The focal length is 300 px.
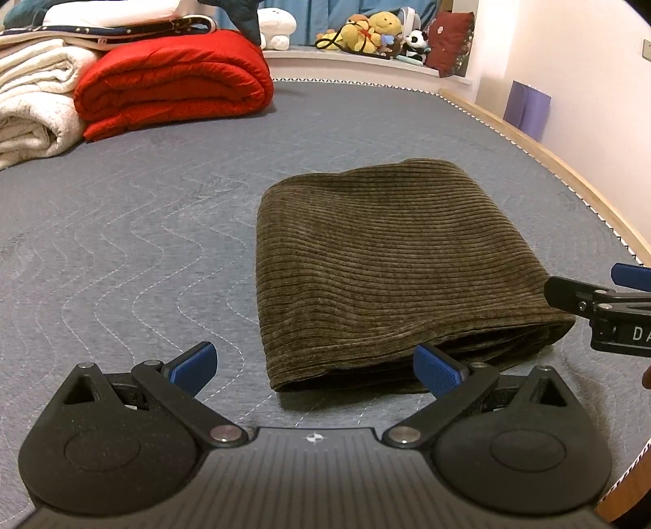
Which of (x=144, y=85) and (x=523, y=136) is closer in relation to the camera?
(x=144, y=85)

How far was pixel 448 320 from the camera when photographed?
0.601 feet

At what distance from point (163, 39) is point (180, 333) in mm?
843

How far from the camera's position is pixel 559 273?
1.179 feet

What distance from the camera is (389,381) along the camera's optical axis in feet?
0.71

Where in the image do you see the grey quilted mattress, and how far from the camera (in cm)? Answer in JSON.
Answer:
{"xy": [123, 252], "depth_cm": 33.3}

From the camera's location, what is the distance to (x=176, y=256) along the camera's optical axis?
33.3 centimetres

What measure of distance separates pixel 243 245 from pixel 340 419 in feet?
0.77

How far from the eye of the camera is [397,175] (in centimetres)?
33.4

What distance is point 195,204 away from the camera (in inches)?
16.75

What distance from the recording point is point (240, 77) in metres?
0.66

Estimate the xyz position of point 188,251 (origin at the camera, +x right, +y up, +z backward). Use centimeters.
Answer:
(-15.7, 2.0, -34.1)

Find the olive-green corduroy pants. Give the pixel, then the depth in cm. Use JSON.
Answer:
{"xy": [391, 259], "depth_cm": 25.7}

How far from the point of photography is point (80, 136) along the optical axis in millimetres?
659

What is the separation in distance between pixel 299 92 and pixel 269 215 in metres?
0.97

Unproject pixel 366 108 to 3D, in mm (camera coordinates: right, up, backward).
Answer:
(163, 526, -883)

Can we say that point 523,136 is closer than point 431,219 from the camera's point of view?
No

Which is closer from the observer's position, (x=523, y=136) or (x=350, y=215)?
(x=350, y=215)

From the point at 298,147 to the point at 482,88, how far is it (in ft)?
4.35
